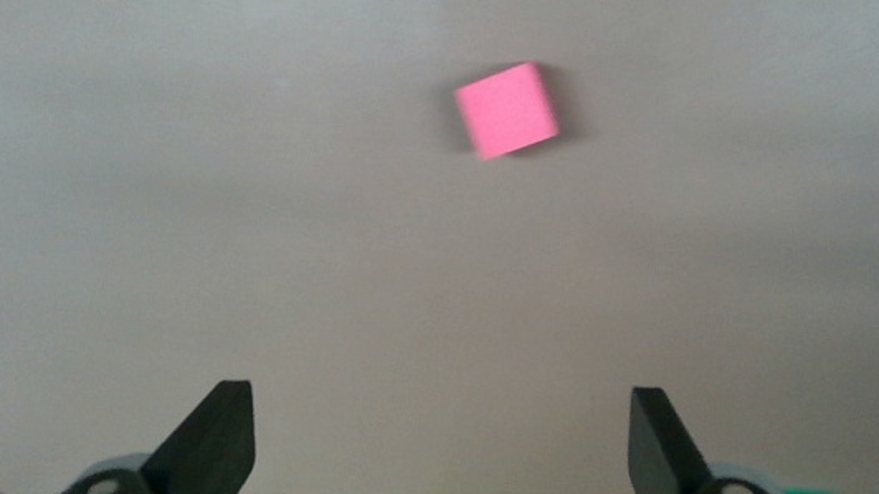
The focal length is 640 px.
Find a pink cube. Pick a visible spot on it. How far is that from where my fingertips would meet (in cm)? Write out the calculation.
Where the fingertips would meet: pixel (442, 422), depth ≈ 16.4 cm
Pink cube: pixel (504, 108), depth ≈ 49.1 cm
Ahead = object depth − fingertip depth = 49.1 − 16.4 = 32.7 cm
Right of the fingertips ≈ 2.7 cm
Down from the fingertips ≈ -11.8 cm
Total distance = √(ahead² + right² + down²) = √(32.7² + 2.7² + (-11.8)²) = 34.9 cm
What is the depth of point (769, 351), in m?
0.559
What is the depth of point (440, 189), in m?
0.568
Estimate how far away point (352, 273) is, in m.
0.597
